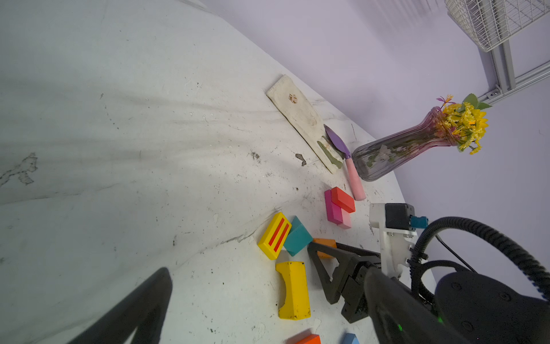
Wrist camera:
> Which wording, closer to or farther from, turns 'the striped block at (272, 241) is ___ the lens than the thick pink handle' into an incorrect statement?
farther from
> If this image had been mistakenly mirrored left-to-right, on which side of the thick pink handle would the striped block at (272, 241) appear, left or right?
right
> From the camera's view, the space between the thick pink handle and the striped block at (272, 241) lies on which side of the striped block at (272, 241), right or left?
right
> In a depth map from this camera where larger values mean farther, would the striped block at (272, 241) have a larger value than the thick pink handle?
no
